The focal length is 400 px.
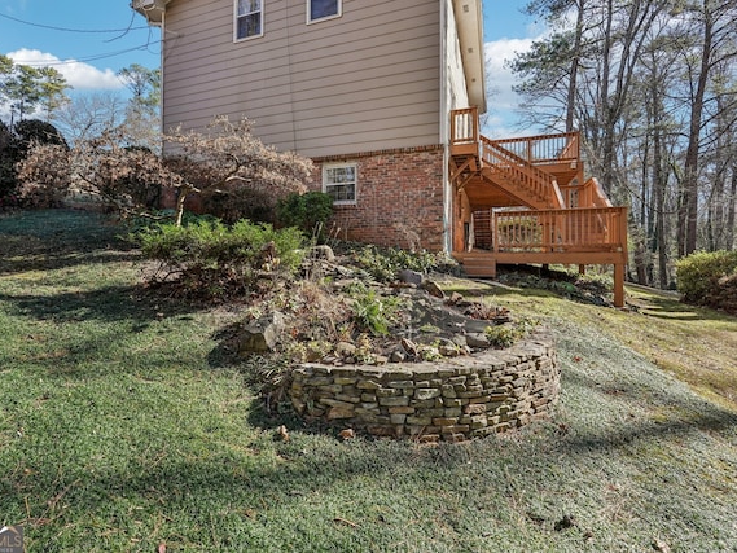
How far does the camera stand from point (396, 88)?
851 centimetres

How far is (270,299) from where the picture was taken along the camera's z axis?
174 inches

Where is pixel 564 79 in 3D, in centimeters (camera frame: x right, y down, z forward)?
(947, -957, 1977)

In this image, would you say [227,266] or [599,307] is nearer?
[227,266]

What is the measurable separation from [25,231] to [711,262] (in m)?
14.7

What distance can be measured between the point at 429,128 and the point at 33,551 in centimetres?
841

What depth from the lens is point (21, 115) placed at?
732 inches

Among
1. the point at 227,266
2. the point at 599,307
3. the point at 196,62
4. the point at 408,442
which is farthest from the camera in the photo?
the point at 196,62

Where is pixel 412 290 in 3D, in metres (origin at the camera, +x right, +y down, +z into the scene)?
(0.56, 0.18, 5.18)

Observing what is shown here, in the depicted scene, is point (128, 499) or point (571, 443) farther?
point (571, 443)

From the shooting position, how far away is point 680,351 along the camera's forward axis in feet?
18.7

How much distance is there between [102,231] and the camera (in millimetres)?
7824

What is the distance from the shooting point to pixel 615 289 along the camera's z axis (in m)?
7.77

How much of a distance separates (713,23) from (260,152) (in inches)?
708

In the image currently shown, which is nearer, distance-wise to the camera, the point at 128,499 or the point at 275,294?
the point at 128,499

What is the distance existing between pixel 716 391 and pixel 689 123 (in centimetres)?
1944

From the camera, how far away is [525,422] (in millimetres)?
3143

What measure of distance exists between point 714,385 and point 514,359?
3289mm

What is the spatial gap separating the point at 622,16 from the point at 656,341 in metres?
17.9

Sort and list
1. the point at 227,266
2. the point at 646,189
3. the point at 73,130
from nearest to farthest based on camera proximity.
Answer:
the point at 227,266 → the point at 73,130 → the point at 646,189

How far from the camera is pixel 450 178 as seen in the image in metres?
8.98

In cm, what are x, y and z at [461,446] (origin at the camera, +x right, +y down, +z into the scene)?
(64, 117, 279)

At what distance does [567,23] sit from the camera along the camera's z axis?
1776cm
